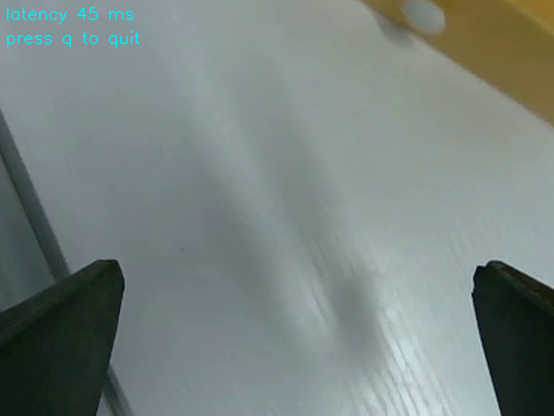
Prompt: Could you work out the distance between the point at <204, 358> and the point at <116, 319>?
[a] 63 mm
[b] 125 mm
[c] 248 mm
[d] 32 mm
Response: [b]

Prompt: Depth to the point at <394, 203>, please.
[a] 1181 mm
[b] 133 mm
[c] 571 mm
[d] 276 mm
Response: [d]

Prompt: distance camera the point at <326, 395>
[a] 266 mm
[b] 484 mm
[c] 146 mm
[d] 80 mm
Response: [a]

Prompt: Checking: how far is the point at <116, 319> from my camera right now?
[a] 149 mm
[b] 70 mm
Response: [a]

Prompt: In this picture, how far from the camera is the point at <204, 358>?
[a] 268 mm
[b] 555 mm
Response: [a]

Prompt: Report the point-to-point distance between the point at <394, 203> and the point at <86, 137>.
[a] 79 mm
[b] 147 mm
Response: [b]

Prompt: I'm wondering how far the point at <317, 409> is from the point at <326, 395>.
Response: 7 mm

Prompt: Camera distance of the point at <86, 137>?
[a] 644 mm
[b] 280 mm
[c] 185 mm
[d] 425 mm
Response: [b]

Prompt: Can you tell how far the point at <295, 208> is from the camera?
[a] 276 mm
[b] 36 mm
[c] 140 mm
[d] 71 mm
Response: [a]

